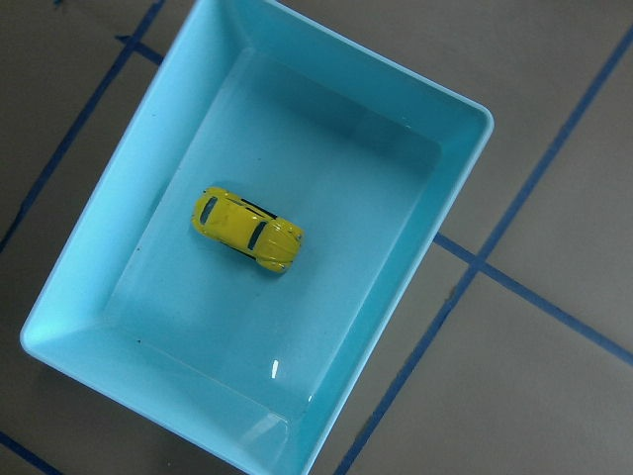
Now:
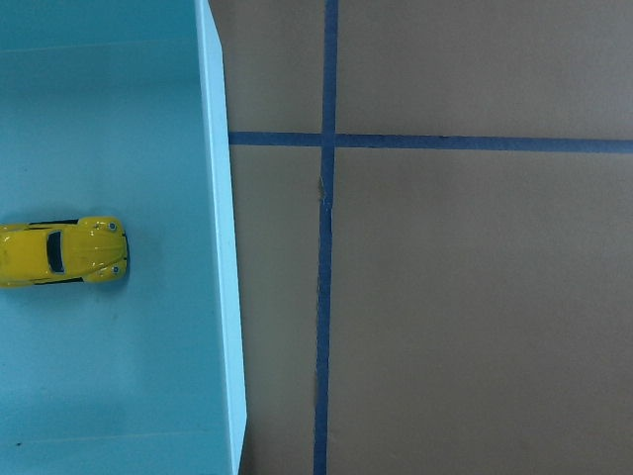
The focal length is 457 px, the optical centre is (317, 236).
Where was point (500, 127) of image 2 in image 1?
[574, 246]
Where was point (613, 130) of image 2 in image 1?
out of view
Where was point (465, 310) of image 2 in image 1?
[487, 376]
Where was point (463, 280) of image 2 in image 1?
[495, 352]
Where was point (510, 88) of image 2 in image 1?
[594, 219]
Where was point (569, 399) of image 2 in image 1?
out of view
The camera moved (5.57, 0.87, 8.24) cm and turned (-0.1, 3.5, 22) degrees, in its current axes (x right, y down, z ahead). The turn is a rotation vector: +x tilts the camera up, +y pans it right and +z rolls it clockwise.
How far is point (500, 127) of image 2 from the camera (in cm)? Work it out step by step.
In image 1: (574, 246)
Lens distortion: small
Without the rotation = (574, 246) rotated by (0.1, -3.5, -22) degrees = (525, 156)
Shift in y = 156 − 127 = 29 px
Pixels from centre = 156 − 236 = -80 px
Depth = (focal length × move down − pixels from centre × move ahead) ÷ shift = (457 × 0.87 − (-80) × 8.24) ÷ 29 = (397.59 − (-659.2)) ÷ 29 = 1056.79 ÷ 29 = 36.4 cm
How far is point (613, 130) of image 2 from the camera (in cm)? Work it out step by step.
In image 1: out of view, so can't triangulate
Estimated depth ≈ 35.7 cm
